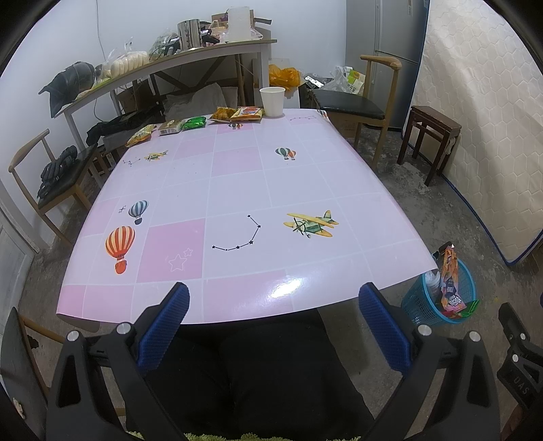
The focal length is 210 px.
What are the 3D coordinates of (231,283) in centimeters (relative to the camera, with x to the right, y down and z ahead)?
(-4.4, 6.1, 22.3)

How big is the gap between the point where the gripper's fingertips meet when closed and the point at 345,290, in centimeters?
11.9

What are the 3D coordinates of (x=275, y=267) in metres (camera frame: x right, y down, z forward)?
(0.005, 0.045, 0.235)

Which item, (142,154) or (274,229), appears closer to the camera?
(274,229)

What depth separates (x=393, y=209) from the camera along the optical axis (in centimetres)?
28.5

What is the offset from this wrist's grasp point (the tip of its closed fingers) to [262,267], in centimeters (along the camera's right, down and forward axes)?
(-1.1, 0.9, 10.5)

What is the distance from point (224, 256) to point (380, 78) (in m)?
1.847

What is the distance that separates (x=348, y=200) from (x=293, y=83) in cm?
153.3

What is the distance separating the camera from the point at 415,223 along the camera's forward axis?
0.879 m

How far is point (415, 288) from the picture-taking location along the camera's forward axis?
53.7 centimetres

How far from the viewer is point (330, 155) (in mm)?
393

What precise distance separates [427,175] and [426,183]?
49mm

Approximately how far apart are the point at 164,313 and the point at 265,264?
6.50 inches

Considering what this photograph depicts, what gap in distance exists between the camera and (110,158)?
48.40 inches

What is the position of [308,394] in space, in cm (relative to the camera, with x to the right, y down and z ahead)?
(3.8, 17.3, 16.5)

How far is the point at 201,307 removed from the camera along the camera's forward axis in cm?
20.4

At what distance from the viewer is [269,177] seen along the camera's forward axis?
13.64 inches

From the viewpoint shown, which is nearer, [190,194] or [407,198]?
[190,194]

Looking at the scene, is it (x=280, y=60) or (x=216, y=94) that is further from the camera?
(x=280, y=60)

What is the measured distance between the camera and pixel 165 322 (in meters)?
0.078

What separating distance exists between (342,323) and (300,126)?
61.6cm

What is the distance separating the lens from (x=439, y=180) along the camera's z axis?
1.114m

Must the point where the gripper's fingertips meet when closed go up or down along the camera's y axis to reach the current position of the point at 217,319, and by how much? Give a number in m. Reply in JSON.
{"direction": "down", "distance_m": 0.060}

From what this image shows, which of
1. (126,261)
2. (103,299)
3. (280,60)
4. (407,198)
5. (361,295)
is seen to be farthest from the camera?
(280,60)

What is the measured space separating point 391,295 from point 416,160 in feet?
3.891

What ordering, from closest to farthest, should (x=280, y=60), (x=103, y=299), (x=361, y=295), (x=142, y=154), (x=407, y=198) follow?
(x=361, y=295) < (x=103, y=299) < (x=142, y=154) < (x=407, y=198) < (x=280, y=60)

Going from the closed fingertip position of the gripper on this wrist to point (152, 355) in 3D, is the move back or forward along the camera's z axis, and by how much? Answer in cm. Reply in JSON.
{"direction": "back", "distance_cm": 6.9}
